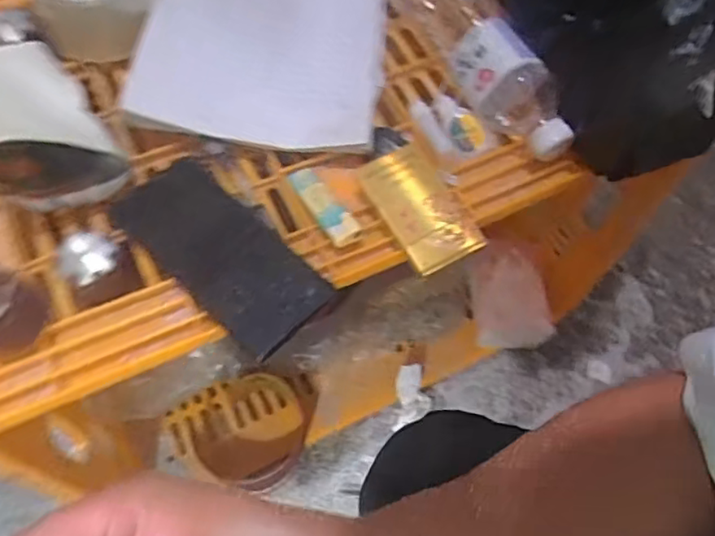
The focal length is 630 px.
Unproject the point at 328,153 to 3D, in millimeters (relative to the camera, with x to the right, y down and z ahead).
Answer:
(-23, -91, 506)

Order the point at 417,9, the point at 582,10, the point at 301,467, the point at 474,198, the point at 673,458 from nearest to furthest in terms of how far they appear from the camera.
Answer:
1. the point at 673,458
2. the point at 582,10
3. the point at 474,198
4. the point at 417,9
5. the point at 301,467

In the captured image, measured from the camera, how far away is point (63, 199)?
454 mm

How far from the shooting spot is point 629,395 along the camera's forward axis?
33.6 centimetres

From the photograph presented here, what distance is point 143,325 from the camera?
1.442 feet

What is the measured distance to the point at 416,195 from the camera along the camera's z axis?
0.47m

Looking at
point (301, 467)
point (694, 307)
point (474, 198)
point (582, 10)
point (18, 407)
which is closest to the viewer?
point (18, 407)

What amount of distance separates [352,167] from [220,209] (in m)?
0.12

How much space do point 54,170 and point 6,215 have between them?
0.05m

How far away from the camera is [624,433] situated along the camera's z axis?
311 mm

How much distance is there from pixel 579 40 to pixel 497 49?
0.202ft

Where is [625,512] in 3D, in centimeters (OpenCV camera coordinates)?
(12.0, 10.9, 27.8)

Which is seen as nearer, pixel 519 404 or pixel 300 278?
pixel 300 278

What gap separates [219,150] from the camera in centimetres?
49.9

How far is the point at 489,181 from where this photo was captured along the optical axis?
0.51m

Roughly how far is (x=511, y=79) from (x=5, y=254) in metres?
0.40

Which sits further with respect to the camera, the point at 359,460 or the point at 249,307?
the point at 359,460

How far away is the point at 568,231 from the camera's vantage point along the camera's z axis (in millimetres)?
933

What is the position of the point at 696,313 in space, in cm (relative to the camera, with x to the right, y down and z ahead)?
(52.0, 7.0, 95.4)

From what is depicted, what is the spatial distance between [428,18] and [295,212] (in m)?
0.23

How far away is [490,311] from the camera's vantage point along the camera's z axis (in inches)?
34.45

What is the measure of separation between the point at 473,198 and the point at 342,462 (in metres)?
0.48

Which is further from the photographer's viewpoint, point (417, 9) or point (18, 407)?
point (417, 9)
